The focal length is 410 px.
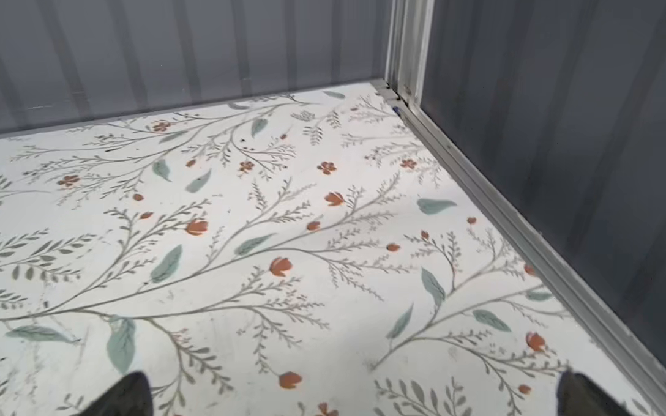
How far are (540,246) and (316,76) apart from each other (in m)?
0.32

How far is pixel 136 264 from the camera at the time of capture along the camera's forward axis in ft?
0.96

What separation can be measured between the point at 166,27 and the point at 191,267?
0.26m

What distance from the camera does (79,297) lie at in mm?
275

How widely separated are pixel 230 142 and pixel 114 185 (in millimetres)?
102

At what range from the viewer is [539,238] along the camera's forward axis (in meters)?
0.33

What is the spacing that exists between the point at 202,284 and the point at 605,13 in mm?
315

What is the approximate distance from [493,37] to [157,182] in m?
0.32

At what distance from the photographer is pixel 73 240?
30.8cm

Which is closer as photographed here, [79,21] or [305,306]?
[305,306]

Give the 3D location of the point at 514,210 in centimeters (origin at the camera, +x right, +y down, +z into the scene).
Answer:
(15.6, 0.1, 34.8)

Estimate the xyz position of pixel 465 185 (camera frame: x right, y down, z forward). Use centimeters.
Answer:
(11.7, -1.9, 35.6)

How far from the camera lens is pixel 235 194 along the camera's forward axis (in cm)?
34.3

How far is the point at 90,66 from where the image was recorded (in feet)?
1.39

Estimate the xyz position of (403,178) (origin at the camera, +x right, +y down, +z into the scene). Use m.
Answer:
(0.061, -0.025, 0.356)

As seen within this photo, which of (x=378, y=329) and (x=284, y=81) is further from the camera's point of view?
(x=284, y=81)

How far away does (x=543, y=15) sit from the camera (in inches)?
11.87

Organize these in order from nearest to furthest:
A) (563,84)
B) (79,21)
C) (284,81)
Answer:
(563,84), (79,21), (284,81)

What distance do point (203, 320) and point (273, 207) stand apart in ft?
0.32

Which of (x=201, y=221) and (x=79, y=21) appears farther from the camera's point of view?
(x=79, y=21)

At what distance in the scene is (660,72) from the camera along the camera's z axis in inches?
9.06

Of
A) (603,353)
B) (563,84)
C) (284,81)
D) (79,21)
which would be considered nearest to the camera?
(603,353)

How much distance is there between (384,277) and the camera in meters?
0.28
